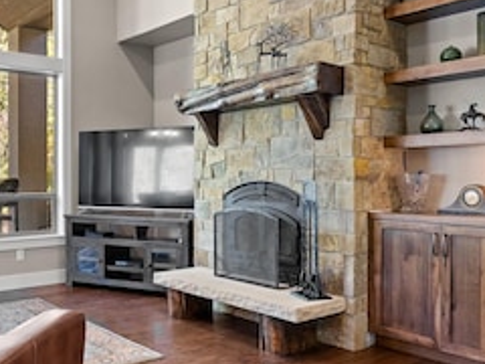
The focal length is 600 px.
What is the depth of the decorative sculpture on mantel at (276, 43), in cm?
462.1
